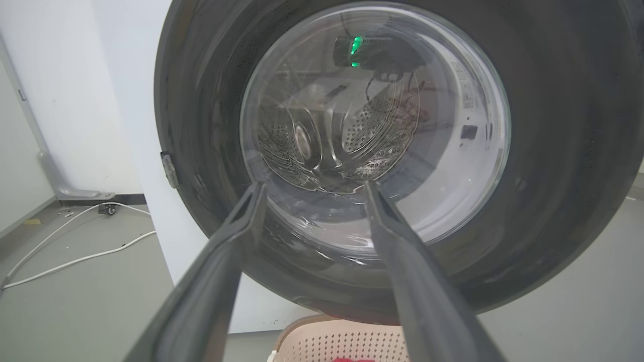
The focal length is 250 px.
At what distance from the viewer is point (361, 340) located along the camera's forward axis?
0.491m

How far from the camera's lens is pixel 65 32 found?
0.723 meters

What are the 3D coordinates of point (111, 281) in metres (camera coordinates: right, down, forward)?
(-0.600, 0.311, 0.692)

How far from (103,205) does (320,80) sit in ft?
3.497

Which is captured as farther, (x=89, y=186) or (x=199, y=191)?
(x=89, y=186)

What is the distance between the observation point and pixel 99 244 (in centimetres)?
82.3

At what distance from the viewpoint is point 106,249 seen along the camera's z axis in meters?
0.803

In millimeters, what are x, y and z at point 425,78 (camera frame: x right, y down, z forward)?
(158, -143, 364)

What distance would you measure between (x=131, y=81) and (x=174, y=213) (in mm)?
196

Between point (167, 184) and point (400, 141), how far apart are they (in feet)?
1.224

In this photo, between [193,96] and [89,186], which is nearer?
[193,96]

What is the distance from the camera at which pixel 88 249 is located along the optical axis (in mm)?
797

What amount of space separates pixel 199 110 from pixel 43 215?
113.4cm

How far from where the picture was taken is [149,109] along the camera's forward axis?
1.019 ft

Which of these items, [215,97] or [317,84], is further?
[317,84]

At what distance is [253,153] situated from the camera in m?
0.377

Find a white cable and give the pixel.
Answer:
[76, 259]

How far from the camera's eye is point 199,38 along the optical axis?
0.262m
